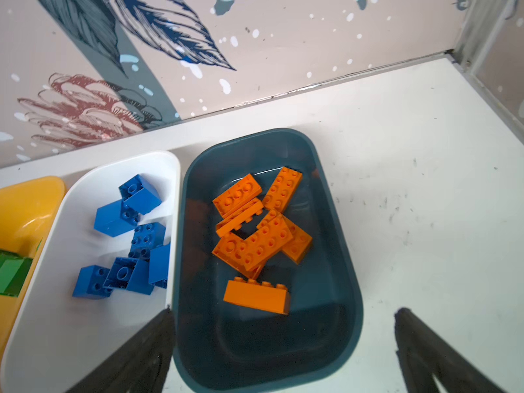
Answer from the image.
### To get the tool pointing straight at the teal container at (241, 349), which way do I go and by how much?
left by 4 cm, then down by 15 cm

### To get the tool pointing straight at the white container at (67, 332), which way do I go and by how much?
left by 25 cm, then down by 16 cm

